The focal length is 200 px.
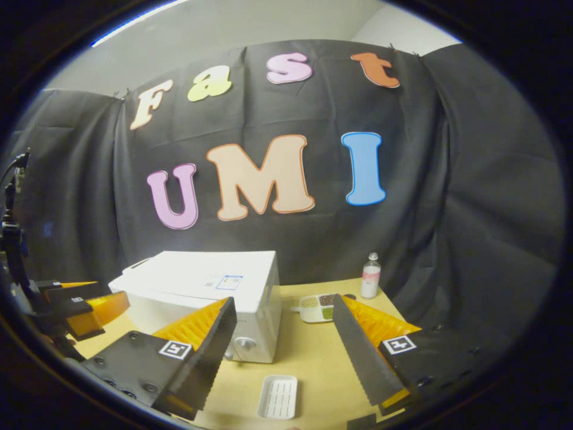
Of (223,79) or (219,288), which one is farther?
(223,79)

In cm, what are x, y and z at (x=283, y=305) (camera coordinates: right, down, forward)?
(-0.9, 36.4, 60.9)

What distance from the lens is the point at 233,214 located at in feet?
2.307

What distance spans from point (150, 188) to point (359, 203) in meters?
0.922

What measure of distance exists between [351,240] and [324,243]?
0.356ft

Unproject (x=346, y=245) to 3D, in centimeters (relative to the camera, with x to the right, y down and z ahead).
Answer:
(23.7, 13.5, 71.5)

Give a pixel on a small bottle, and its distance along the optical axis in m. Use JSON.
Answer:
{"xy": [370, 276], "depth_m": 0.558}

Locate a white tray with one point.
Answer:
[279,396]

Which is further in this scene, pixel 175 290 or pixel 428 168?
pixel 428 168

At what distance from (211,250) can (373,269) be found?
2.077ft

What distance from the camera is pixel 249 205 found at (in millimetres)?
695

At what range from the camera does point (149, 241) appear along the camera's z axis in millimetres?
785

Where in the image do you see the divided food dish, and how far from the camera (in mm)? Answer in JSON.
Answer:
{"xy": [316, 305], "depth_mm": 577}

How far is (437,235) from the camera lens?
0.660 metres

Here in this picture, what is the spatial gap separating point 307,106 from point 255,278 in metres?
0.672

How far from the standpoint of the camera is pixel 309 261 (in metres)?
0.733

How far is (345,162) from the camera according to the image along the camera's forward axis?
63.9 centimetres

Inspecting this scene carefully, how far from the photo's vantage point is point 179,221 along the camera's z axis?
0.742 m

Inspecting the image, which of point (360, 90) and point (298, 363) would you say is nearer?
point (298, 363)

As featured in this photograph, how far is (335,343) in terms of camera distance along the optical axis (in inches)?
15.45
